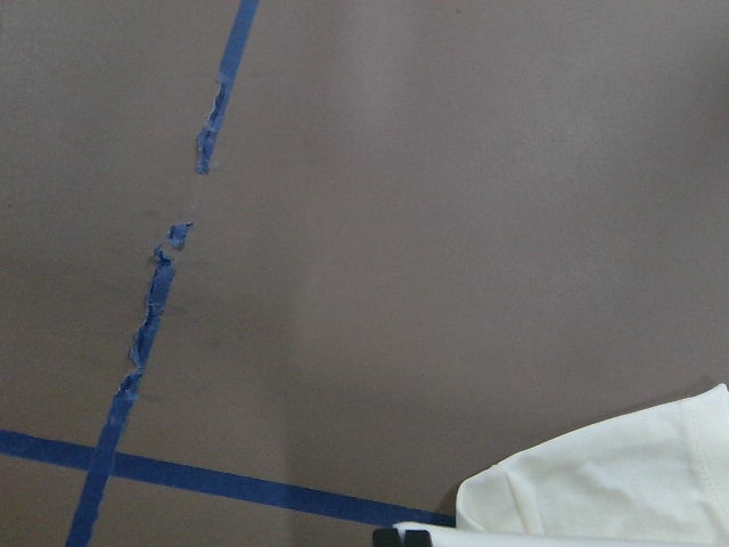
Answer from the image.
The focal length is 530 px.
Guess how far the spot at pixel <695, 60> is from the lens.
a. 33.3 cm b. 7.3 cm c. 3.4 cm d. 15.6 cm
a
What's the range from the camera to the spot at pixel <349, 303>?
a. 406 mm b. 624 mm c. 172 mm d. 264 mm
d
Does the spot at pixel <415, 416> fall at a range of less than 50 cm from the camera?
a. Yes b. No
a
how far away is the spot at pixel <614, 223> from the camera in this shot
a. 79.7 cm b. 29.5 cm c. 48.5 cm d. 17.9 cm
b
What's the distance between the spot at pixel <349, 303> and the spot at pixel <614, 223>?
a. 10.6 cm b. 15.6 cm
b
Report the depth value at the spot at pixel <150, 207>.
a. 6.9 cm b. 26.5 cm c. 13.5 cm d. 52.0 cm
b
